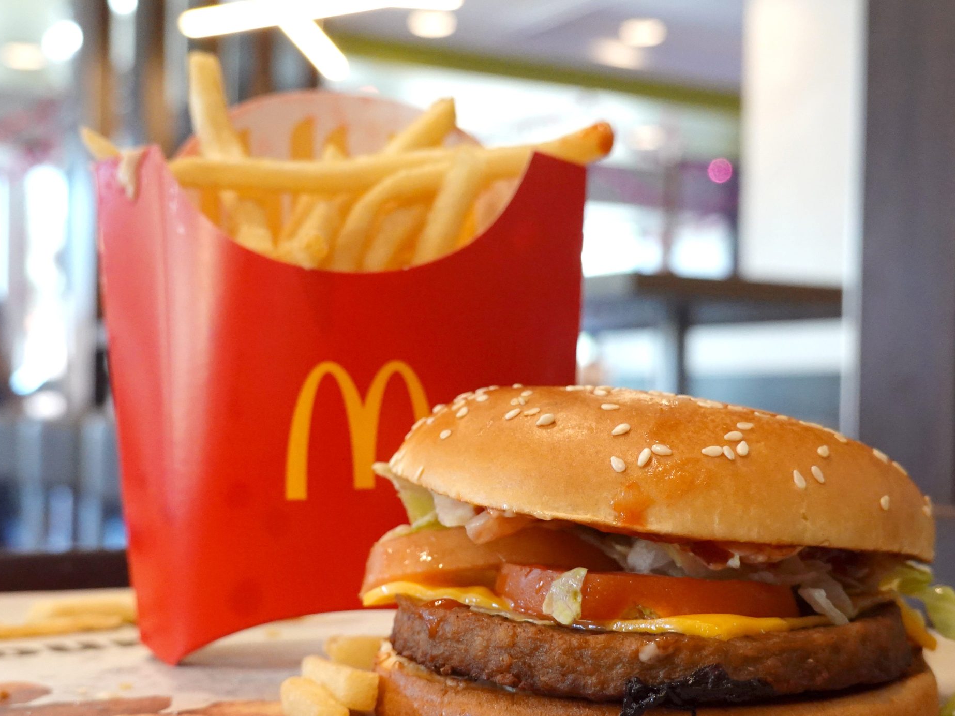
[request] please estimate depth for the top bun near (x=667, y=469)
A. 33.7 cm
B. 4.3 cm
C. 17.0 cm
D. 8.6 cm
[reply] A
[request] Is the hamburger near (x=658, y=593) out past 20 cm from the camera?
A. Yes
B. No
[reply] A
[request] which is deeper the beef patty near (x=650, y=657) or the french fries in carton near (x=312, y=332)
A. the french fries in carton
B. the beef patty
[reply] A
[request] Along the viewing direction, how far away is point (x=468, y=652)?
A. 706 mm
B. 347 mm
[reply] B
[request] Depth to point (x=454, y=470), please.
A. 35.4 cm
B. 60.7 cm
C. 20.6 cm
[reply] A
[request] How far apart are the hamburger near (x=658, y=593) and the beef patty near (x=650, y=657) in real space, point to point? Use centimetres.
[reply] 1.6 cm
